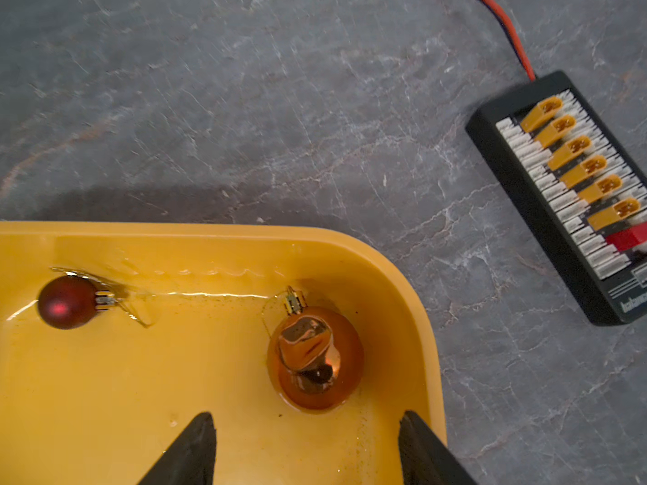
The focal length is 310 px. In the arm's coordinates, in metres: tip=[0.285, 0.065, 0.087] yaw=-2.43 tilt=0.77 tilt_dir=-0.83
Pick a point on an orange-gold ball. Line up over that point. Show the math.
Orange-gold ball: at (314, 359)
Going straight down, the gripper lands at: (323, 410)
Offset right in the picture ~ -0.004 m
Offset up in the picture ~ 0.023 m
Picture right, in the arm's axes = (cos(yaw), sin(yaw)) = (cos(-2.43), sin(-2.43)) = (-0.757, -0.653)
Picture up, in the arm's axes = (-sin(yaw), cos(yaw)) = (0.653, -0.757)
Move = offset right * picture right + offset up * picture up = -0.004 * (-0.757, -0.653) + 0.023 * (0.653, -0.757) = (0.018, -0.015) m
Target = tip + move = (0.285, 0.065) + (0.018, -0.015) = (0.303, 0.050) m
Length of the move = sqrt(0.018**2 + (-0.015)**2) = 0.023 m
Lined up before the move (within 0.02 m)? 0.023 >= 0.02, so no
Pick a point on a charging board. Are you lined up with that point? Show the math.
Charging board: at (589, 195)
Going straight down, the gripper lands at: (323, 410)
Offset right in the picture ~ 0.156 m
Offset up in the picture ~ 0.110 m
Picture right, in the arm's axes = (cos(yaw), sin(yaw)) = (cos(-2.43), sin(-2.43)) = (-0.757, -0.653)
Picture up, in the arm's axes = (-sin(yaw), cos(yaw)) = (0.653, -0.757)
Move = offset right * picture right + offset up * picture up = 0.156 * (-0.757, -0.653) + 0.110 * (0.653, -0.757) = (-0.046, -0.185) m
Target = tip + move = (0.285, 0.065) + (-0.046, -0.185) = (0.239, -0.120) m
Length of the move = sqrt((-0.046)**2 + (-0.185)**2) = 0.191 m
Lined up (within 0.02 m)? 0.191 >= 0.02, so no
